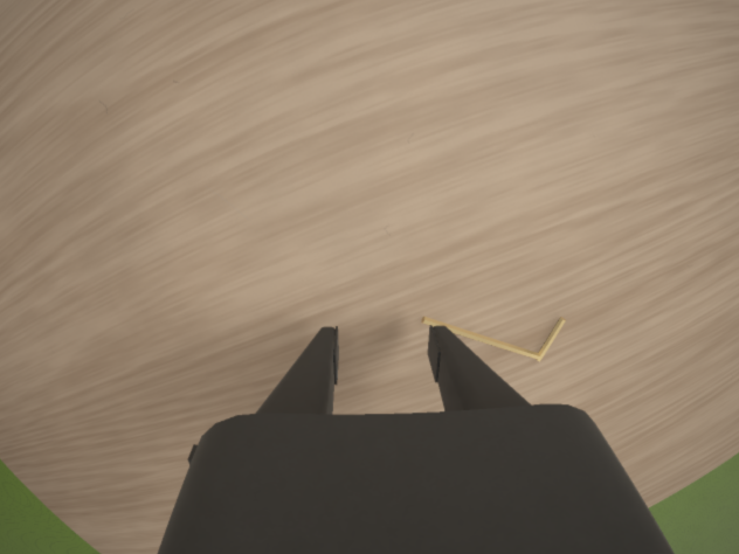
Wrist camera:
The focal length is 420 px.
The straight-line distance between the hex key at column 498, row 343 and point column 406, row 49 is 12.5 cm.
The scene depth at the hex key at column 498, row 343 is 17.7 cm.
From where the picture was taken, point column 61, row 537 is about 128.3 cm away.
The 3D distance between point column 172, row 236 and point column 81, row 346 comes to 8.3 cm.
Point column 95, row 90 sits 12.7 cm from the camera.
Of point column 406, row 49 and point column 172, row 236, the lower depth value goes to point column 406, row 49.
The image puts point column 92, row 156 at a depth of 13.7 cm.
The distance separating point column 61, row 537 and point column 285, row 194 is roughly 213.1 cm.
